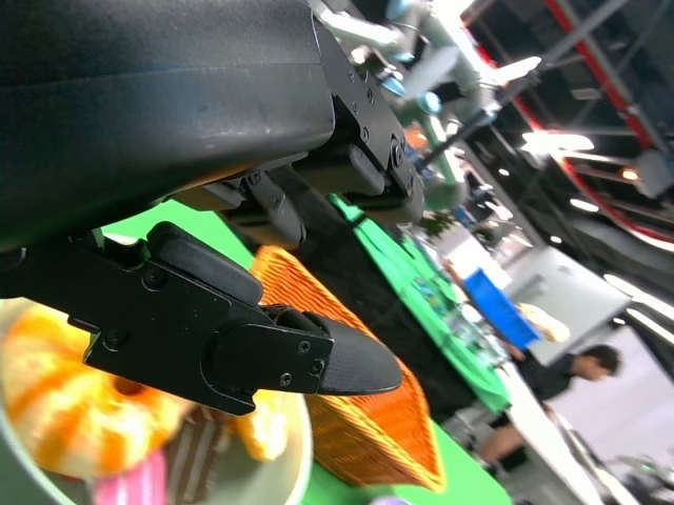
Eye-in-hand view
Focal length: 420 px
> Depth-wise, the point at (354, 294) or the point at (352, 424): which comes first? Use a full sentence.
Of the point at (352, 424) and the point at (354, 294), the one nearer the lens is the point at (352, 424).
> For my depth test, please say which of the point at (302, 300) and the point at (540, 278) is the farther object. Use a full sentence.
Of the two, the point at (302, 300) and the point at (540, 278), the farther is the point at (540, 278).
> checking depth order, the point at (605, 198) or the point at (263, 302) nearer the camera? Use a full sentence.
Of the point at (605, 198) and the point at (263, 302), the one in front from the camera's view is the point at (263, 302).
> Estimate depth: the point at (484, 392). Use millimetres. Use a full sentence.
From the viewpoint of this photo, the point at (484, 392) is 1136 mm away.
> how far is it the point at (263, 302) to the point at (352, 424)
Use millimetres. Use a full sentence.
The point at (263, 302) and the point at (352, 424) are 202 mm apart.
